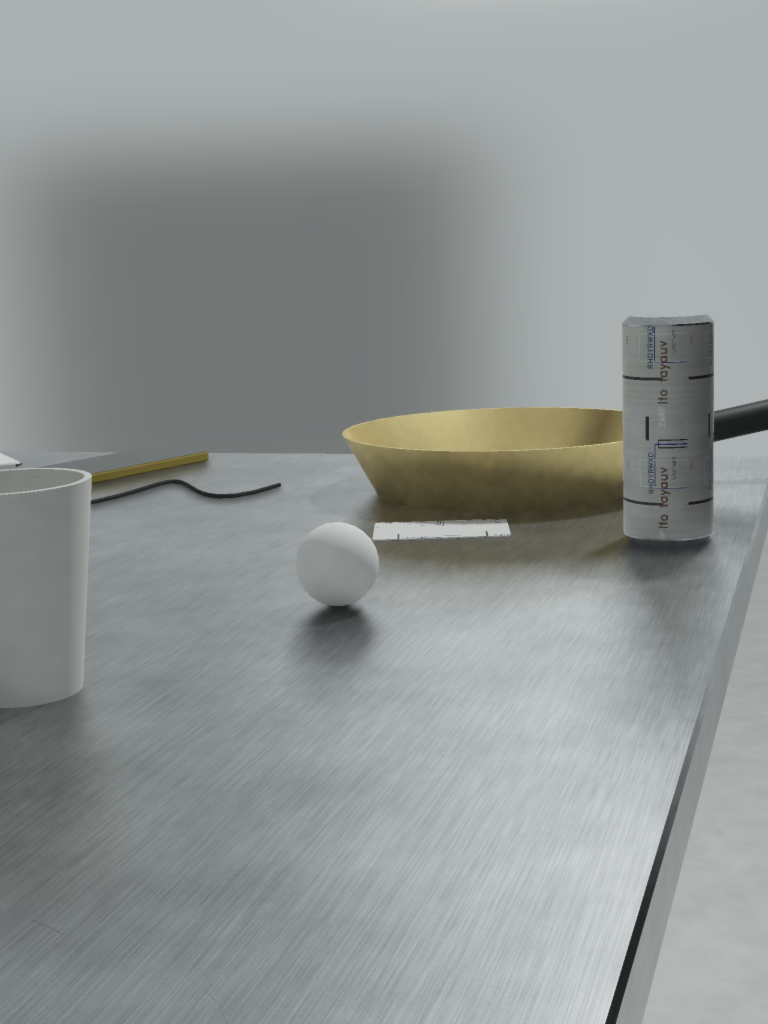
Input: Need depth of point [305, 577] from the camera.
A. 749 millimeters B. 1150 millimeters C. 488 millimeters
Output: A
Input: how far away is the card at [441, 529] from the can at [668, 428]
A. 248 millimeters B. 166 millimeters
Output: B
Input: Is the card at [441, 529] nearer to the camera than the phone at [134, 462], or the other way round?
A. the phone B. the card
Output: B
